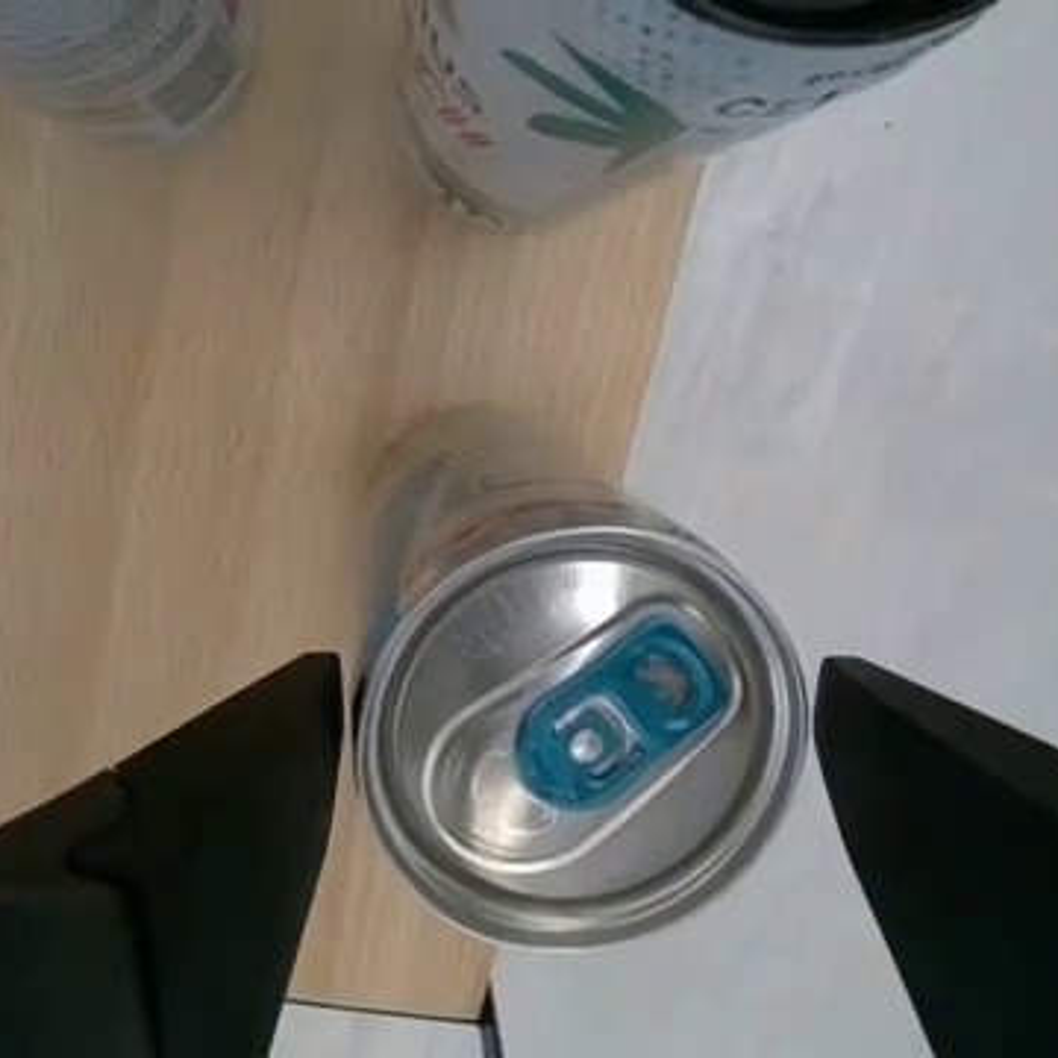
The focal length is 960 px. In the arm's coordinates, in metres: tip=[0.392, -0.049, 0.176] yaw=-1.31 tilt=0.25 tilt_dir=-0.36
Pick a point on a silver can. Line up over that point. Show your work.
Silver can: pixel (580, 724)
Spot straight below the gripper: (589, 696)
Error right in the image ≈ -0.001 m
Error up in the image ≈ -0.002 m
Image right, in the arm's axes = (cos(yaw), sin(yaw)) = (cos(-1.31), sin(-1.31)) = (0.258, -0.966)
Image up, in the arm's axes = (-sin(yaw), cos(yaw)) = (0.966, 0.258)
Move = error right * image right + error up * image up = -0.001 * (0.258, -0.966) + (-0.002) * (0.966, 0.258) = (-0.002, 0.000) m
Goal = tip + move = (0.392, -0.049) + (-0.002, 0.000) = (0.390, -0.049) m
Distance to move = sqrt((-0.002)^2 + 0.000^2) = 0.002 m
Lined up before the move (within 0.02 m)? 0.002 < 0.02, so yes
